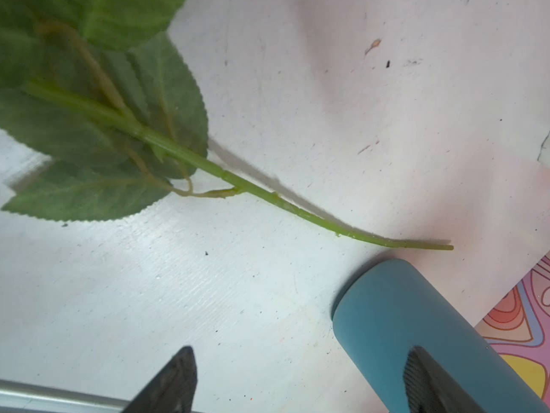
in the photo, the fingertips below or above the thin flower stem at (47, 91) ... below
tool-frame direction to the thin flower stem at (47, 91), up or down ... up
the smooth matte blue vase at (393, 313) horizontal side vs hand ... right
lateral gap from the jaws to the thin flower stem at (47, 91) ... left by 7 cm
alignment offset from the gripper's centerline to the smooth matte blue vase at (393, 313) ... right by 7 cm, down by 9 cm
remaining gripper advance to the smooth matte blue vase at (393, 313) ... 10 cm
